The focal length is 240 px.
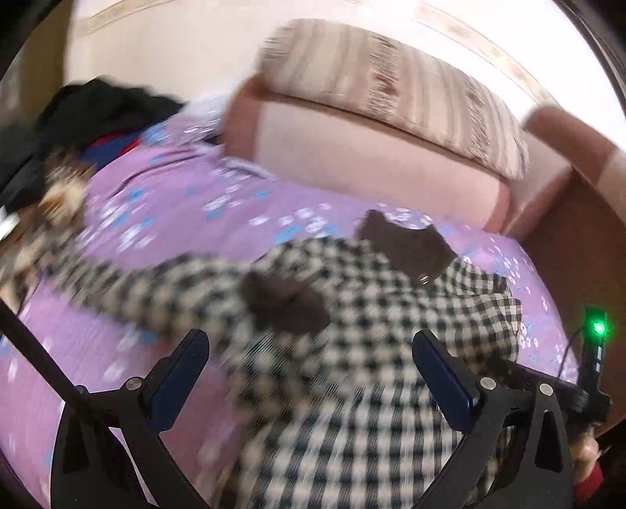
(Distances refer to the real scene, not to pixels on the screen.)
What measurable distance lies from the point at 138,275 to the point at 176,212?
0.523 feet

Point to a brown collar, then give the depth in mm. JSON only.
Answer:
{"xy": [407, 246], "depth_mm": 355}

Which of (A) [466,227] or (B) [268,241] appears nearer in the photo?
(B) [268,241]

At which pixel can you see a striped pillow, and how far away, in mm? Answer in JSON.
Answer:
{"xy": [391, 90], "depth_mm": 376}

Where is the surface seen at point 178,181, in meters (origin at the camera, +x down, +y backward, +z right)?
(-0.144, -0.369, -0.236)

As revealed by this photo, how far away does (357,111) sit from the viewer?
1.330 ft

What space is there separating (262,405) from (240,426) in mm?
32

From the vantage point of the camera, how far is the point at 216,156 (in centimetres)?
45.3

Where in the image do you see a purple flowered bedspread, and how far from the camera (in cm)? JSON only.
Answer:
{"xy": [164, 219], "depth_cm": 30.9}

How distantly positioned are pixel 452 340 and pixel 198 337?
29.4 cm

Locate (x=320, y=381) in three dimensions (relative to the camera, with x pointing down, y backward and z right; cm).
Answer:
(10.6, -19.4, 0.9)

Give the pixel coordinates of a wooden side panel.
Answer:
(578, 234)

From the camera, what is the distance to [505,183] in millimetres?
497

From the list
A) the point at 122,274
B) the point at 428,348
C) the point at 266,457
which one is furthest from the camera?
the point at 122,274

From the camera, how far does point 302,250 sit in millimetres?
299

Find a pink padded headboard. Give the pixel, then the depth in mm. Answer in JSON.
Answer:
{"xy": [372, 156], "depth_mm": 459}

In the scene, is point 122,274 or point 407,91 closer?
point 122,274

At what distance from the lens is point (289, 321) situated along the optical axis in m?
0.226

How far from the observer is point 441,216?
20.15 inches

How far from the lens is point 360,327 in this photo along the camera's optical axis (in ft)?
0.829

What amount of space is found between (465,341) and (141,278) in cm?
38.9

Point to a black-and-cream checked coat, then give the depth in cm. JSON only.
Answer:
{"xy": [352, 352], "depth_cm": 22.7}

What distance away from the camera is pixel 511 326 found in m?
0.285
